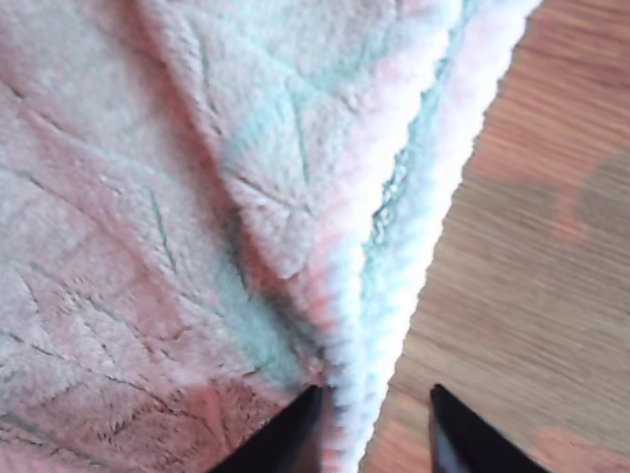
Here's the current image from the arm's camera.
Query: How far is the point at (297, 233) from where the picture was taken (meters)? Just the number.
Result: 0.127
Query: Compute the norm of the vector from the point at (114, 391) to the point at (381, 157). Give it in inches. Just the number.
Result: 3.6
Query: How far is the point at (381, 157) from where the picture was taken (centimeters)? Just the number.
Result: 11.9
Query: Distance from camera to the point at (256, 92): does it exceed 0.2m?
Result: no
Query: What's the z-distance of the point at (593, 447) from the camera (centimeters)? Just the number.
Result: 13.5
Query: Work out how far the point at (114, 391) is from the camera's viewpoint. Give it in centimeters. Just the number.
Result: 15.8
